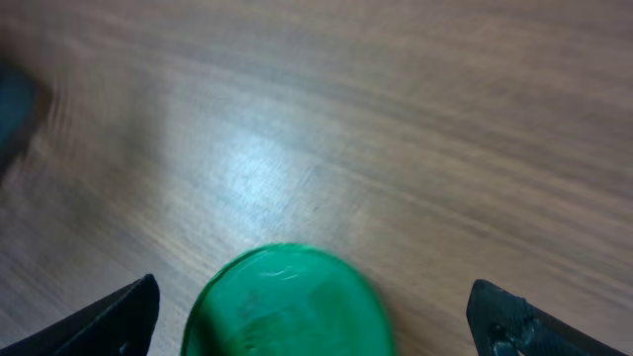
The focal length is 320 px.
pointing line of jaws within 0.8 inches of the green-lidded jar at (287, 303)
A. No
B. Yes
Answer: B. Yes
